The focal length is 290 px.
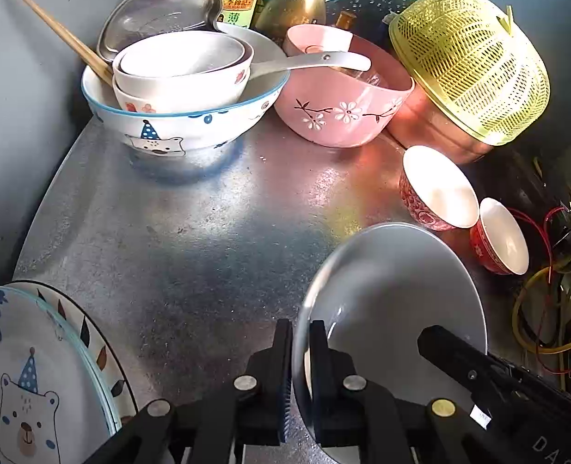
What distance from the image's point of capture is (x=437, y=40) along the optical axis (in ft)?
0.75

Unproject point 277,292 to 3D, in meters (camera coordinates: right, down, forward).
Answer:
(-0.007, 0.049, 0.226)

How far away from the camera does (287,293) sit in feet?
0.75

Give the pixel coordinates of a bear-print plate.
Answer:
(24, 392)

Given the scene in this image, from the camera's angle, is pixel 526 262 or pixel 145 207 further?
pixel 526 262

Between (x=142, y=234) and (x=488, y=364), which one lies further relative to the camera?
(x=142, y=234)

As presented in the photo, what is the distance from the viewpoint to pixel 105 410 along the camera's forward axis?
106 millimetres

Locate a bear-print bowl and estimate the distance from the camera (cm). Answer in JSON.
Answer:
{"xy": [181, 124], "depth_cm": 18.1}

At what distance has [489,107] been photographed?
238mm

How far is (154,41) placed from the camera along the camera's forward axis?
8.42 inches

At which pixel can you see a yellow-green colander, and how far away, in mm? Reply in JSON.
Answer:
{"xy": [472, 69], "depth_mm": 217}

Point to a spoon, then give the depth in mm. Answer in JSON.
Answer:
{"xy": [306, 62], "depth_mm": 215}

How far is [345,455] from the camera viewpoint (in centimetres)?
7.6

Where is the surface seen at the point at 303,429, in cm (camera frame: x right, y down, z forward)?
(1.1, 14.7, 17.5)

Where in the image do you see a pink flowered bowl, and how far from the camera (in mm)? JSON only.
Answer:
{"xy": [343, 110], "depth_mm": 259}

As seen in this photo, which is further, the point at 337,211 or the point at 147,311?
the point at 337,211

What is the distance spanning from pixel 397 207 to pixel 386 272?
0.650ft

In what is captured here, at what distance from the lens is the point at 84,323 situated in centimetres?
14.5

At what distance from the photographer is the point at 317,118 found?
274 mm

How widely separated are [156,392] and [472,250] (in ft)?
1.26

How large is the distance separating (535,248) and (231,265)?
406mm

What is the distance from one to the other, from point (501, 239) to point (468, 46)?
252 mm

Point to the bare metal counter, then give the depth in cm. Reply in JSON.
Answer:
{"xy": [195, 244], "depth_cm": 22.9}
